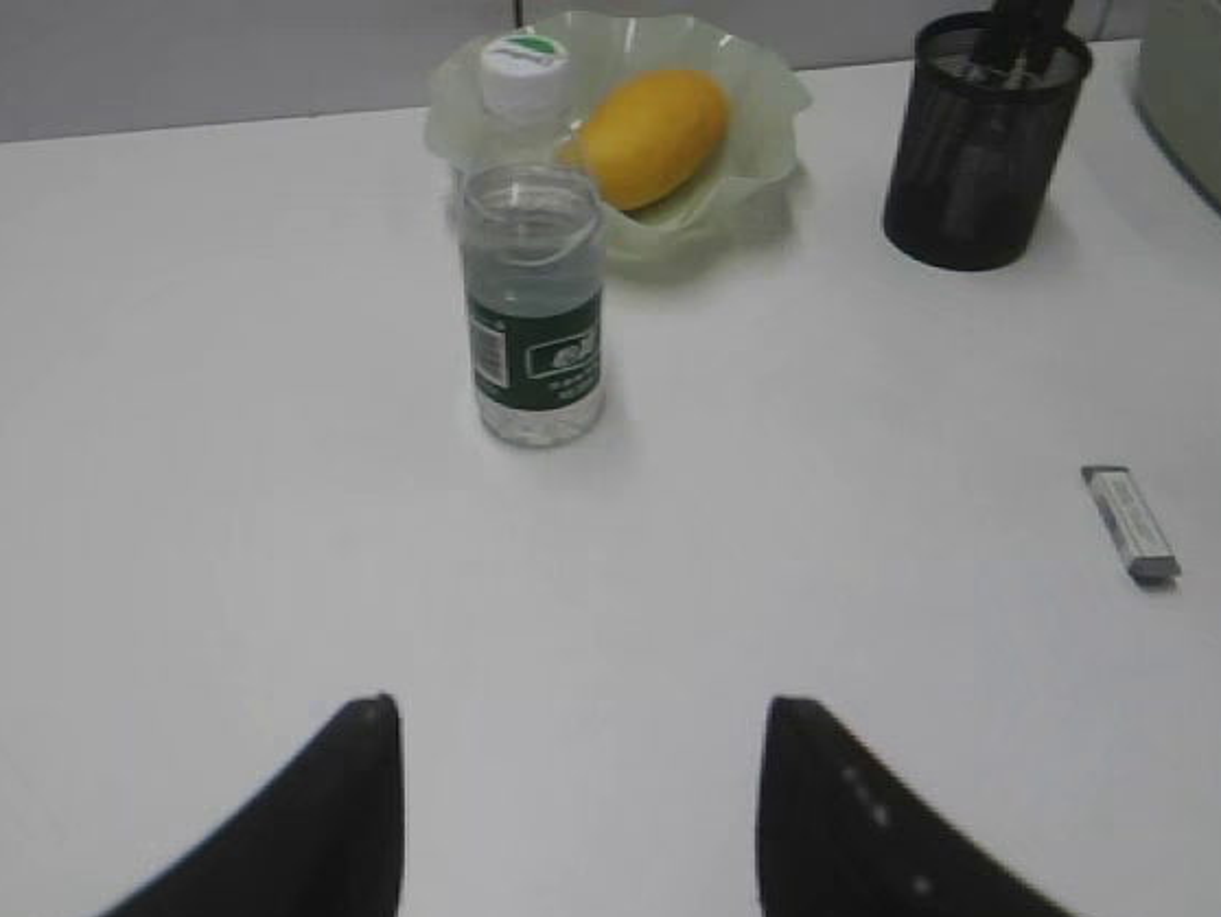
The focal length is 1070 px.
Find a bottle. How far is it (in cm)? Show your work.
Location: (532, 209)
Endpoints: (460, 239), (602, 239)
Apparent span = 602 − 460 = 142 px
Actual span ≈ 5.6 cm
Depth = focal length × actual span ÷ apparent span = 1070 × 5.6 ÷ 142 = 42.2 cm
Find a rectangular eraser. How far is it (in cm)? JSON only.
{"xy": [1149, 559], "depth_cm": 42.5}
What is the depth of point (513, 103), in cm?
37.9
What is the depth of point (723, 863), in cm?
35.5
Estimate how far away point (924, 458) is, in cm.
47.6
